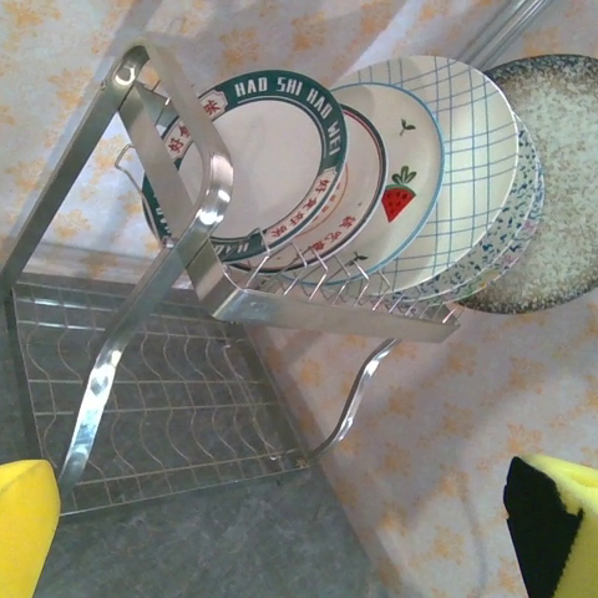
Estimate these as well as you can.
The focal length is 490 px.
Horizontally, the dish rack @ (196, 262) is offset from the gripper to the left.
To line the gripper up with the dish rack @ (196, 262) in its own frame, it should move 6 centimetres to the left and 5 centimetres down.
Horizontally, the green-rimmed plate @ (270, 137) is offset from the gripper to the left.
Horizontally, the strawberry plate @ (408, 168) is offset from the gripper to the right.
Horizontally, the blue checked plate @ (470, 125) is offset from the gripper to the right.
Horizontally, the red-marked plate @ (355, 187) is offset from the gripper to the right.
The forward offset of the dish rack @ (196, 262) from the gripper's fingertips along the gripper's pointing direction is 24 centimetres.
